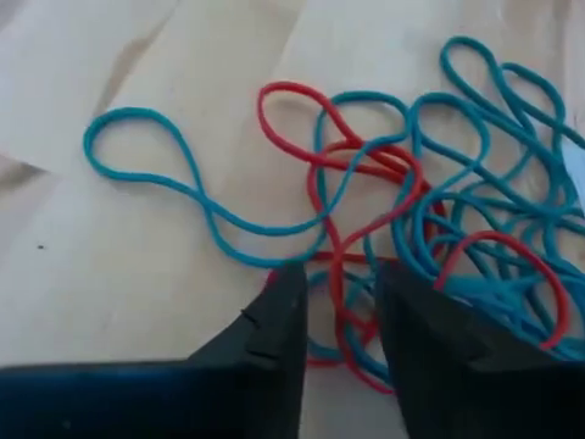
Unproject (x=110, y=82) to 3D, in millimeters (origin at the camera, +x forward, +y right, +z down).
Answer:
(135, -61, -46)

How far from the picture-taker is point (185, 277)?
0.11 metres

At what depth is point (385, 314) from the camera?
9.2 centimetres

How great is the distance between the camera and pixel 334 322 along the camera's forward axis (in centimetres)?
11.5

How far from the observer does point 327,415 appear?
0.11 meters

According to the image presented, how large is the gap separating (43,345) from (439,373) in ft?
0.31

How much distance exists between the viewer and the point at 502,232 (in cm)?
13.7

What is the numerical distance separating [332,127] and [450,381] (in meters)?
0.10

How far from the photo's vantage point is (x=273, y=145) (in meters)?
0.14

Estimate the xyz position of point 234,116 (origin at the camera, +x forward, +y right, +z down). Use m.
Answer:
(0.139, -0.020, -0.036)

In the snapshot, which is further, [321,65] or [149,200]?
[321,65]

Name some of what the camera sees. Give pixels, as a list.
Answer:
- red band [338,287]

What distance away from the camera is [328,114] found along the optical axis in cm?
14.6

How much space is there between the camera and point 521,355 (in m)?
0.06

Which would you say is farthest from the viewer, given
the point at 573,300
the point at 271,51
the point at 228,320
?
the point at 271,51

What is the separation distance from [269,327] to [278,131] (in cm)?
8.7

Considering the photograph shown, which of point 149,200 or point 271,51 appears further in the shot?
point 271,51

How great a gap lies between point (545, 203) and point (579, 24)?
0.13m
